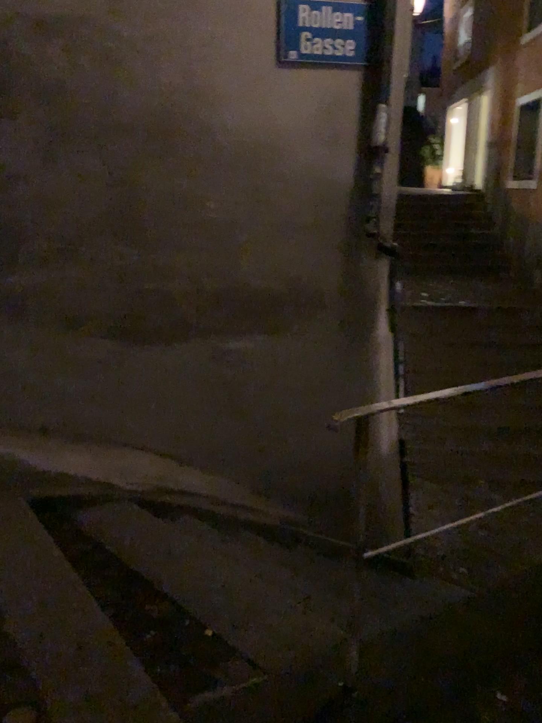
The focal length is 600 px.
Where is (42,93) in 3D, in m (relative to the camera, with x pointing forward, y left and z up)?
(2.91, 1.10, 1.26)

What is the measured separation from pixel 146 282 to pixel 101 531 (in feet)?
4.35

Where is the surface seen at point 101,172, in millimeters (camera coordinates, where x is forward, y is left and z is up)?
(3057, 856, 922)

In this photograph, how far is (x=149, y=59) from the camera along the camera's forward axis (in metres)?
2.95

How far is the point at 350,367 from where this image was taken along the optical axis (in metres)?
3.66

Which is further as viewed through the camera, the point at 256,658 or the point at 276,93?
the point at 276,93

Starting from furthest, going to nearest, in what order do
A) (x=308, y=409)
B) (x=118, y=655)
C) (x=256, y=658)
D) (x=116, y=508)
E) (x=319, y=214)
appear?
1. (x=308, y=409)
2. (x=319, y=214)
3. (x=116, y=508)
4. (x=256, y=658)
5. (x=118, y=655)

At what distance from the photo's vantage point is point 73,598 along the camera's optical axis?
1997 mm

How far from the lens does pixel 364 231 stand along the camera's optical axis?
11.2ft

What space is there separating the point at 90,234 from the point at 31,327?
0.60 metres

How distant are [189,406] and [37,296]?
3.39 ft

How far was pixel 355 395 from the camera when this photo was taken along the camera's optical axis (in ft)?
12.2

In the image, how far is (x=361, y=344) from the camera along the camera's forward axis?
3.62 meters

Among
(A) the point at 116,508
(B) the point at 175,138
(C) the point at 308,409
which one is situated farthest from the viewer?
(C) the point at 308,409

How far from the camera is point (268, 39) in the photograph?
119 inches

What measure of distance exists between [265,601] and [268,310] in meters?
1.70

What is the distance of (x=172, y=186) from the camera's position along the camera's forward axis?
3.14m

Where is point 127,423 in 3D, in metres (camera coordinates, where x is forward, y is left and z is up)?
(3.47, 0.83, -0.41)

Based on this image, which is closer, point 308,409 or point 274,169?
point 274,169

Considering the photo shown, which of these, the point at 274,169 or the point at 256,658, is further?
the point at 274,169

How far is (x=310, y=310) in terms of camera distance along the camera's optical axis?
11.5ft

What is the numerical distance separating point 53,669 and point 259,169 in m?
2.48

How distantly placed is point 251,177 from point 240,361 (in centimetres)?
103
